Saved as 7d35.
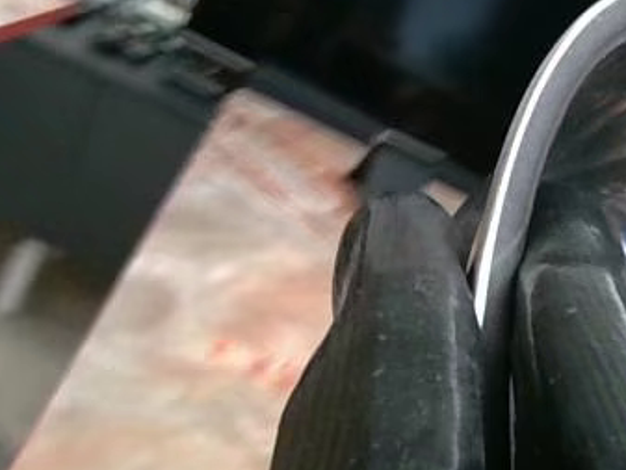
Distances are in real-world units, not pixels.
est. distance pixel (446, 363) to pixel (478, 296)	17 millimeters
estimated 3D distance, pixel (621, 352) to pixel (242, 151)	765 millimeters
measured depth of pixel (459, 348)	63 millimeters
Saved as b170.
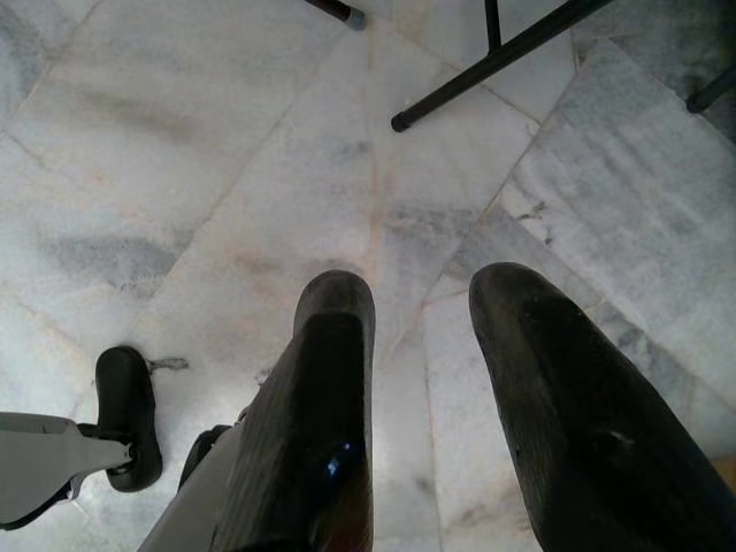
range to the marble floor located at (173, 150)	658 millimeters
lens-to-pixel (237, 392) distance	639 millimeters
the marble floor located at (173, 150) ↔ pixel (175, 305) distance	219 millimeters
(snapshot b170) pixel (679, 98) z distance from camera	677 millimeters
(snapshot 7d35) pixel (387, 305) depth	66 millimeters
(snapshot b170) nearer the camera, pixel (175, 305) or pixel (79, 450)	Pixel (79, 450)
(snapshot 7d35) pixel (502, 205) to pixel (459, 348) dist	24 millimeters
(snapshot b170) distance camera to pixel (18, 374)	644 millimeters
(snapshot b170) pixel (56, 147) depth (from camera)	657 millimeters
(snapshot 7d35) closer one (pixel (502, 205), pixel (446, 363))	Pixel (446, 363)
